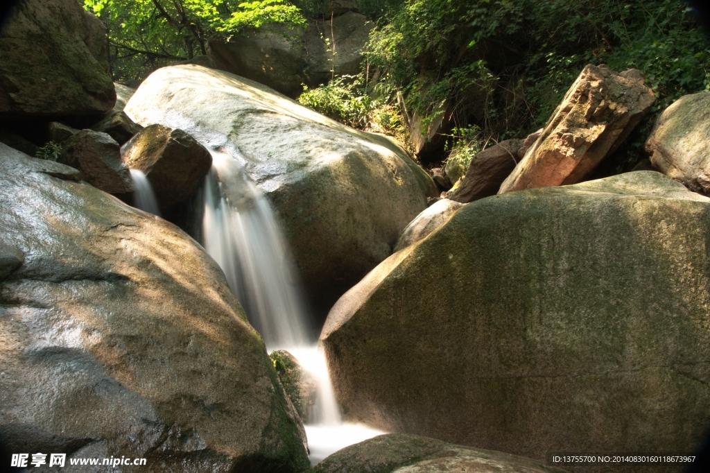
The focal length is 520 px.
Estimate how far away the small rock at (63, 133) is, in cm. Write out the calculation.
Edge pixels: (48, 123), (78, 132)
Physical span ~ 29.6 cm
Apparent span = sqrt((78 - 48)**2 + (132 - 123)**2) = 31 px
Distance = focal length * physical span / apparent span = 520 * 29.6 / 31 = 496.5 cm
